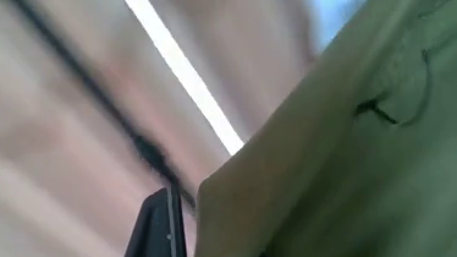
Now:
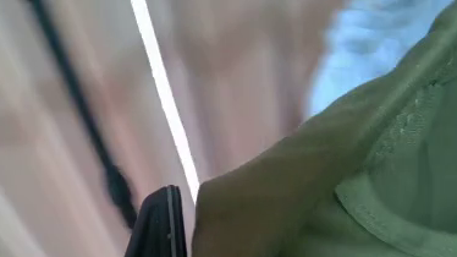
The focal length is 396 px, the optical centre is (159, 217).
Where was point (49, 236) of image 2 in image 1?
[102, 225]
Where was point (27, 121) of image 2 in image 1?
[49, 122]
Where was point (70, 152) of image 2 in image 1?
[97, 139]
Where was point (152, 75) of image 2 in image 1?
[151, 37]
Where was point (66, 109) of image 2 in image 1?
[81, 98]
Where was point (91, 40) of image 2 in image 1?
[83, 23]
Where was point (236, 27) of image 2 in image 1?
out of view
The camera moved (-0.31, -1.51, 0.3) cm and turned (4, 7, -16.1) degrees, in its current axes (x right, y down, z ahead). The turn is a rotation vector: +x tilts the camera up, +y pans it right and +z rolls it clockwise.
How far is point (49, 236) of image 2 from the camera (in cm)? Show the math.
Match in image 1: (102, 225)
Lens distortion: small
Without the rotation = (102, 225) rotated by (-4, -7, 16.1) degrees = (48, 229)
Shift in y = 229 - 236 = -7 px, too small to triangulate
Estimated depth ≈ 86.5 cm
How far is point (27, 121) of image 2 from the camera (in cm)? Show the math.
Match in image 1: (49, 122)
Lens distortion: small
Without the rotation = (49, 122) rotated by (-4, -7, 16.1) degrees = (26, 113)
Shift in y = 113 - 121 = -8 px, too small to triangulate
Estimated depth ≈ 67.5 cm
